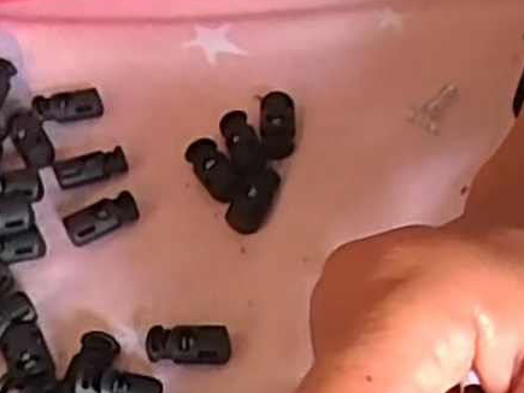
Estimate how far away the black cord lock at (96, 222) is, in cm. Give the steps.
Opposite edges: (66, 234), (136, 202)
Actual span ≈ 2.9 cm
Span in pixels = √((136 - 66)² + (234 - 202)²) = 77 px
Focal length ≈ 850 px
Depth = focal length × actual span / span in pixels = 850 × 2.9 / 77 = 32.0 cm
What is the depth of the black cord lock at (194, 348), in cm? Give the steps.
Opposite edges: (145, 345), (232, 345)
Actual span ≈ 3.0 cm
Span in pixels = 232 - 145 = 87 px
Depth = focal length × actual span / span in pixels = 850 × 3.0 / 87 = 29.3 cm
